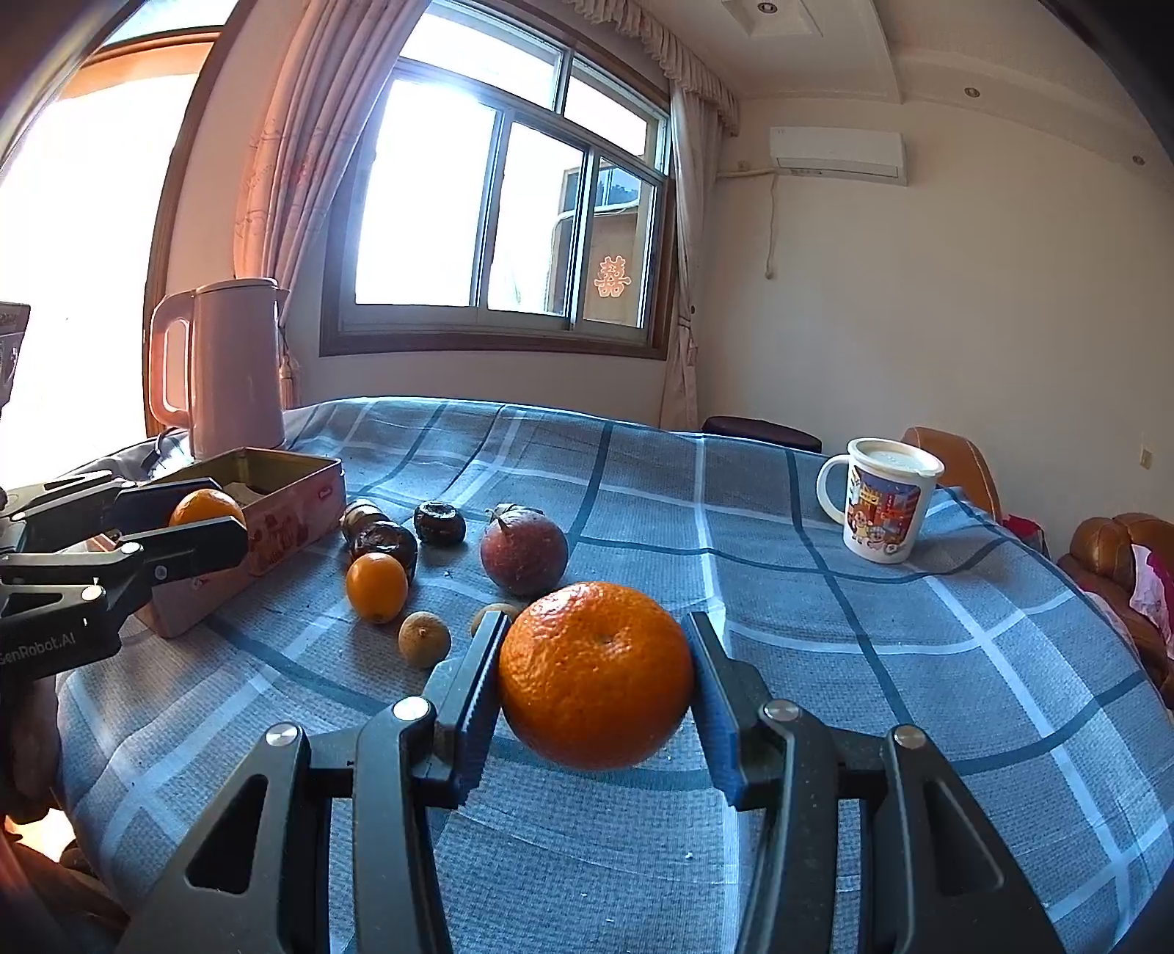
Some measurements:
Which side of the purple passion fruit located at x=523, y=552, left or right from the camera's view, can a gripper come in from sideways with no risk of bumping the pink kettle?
right

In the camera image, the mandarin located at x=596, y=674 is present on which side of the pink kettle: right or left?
right

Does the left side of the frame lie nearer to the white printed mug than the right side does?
no

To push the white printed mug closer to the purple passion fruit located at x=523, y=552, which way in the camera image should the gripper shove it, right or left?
left

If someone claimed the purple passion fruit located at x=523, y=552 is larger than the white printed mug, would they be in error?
yes

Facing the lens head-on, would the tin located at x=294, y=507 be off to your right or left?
right

